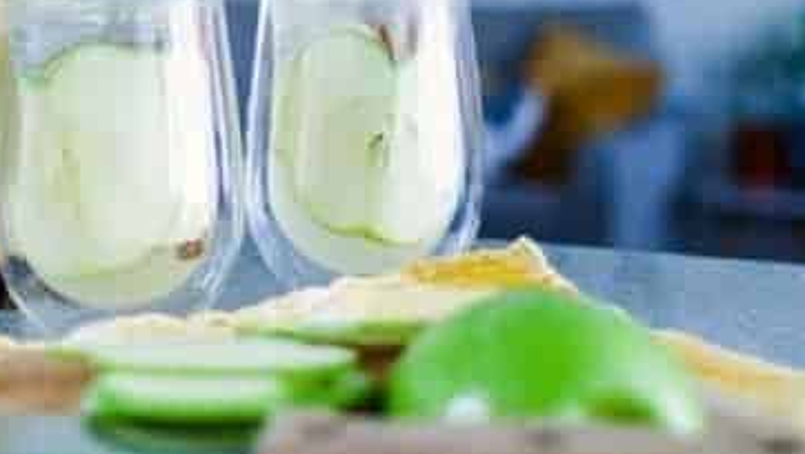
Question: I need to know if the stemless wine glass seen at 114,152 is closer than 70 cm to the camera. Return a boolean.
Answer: false

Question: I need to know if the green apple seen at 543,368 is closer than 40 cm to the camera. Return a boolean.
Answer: false

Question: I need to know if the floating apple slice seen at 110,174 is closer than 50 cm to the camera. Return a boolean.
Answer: false

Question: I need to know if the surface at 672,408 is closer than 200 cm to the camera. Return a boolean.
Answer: true

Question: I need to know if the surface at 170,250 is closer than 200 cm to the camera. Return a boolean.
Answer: true

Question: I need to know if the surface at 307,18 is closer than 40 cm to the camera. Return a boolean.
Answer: false

